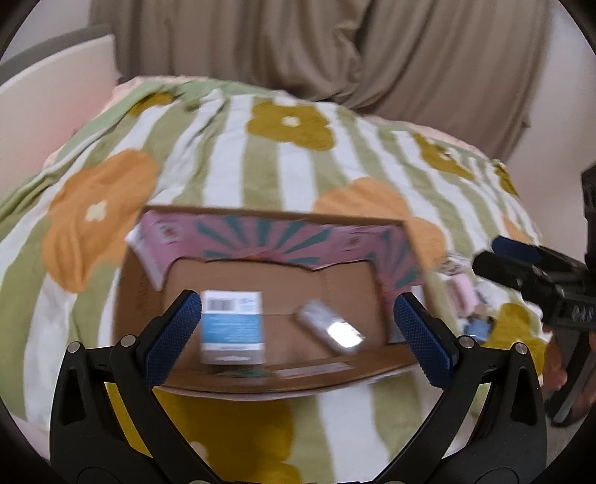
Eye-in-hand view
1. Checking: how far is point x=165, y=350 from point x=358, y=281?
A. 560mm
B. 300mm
B
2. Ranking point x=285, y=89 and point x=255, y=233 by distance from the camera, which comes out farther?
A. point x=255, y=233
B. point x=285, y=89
B
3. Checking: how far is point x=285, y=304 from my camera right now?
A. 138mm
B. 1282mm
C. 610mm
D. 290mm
D
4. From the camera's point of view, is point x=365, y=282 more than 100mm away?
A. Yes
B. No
A
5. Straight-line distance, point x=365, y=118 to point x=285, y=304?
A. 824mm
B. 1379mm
A
